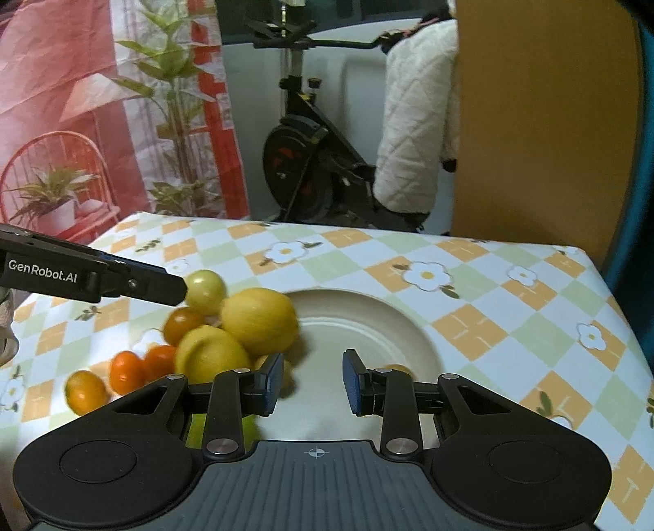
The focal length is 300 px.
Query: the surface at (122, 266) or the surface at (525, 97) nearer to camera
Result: the surface at (122, 266)
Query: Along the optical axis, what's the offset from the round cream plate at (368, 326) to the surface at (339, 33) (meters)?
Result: ~0.730 m
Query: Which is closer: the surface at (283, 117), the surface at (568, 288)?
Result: the surface at (568, 288)
